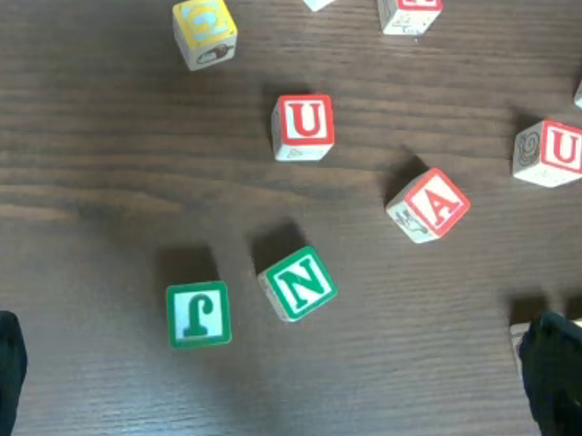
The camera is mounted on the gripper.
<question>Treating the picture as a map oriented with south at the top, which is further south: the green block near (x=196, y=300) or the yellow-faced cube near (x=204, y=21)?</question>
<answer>the yellow-faced cube</answer>
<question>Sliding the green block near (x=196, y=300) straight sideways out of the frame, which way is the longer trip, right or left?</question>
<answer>right</answer>
